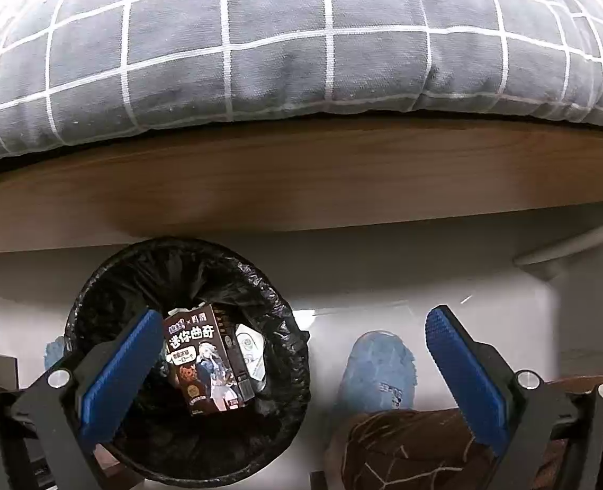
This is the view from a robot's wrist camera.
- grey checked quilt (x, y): (x=289, y=35)
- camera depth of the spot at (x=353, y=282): 0.579m
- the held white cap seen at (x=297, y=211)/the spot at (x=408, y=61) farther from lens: No held white cap in this image
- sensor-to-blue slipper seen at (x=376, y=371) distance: 0.490m
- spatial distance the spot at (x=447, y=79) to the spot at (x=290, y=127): 0.097m
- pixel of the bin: (x=285, y=341)
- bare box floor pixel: Not in frame
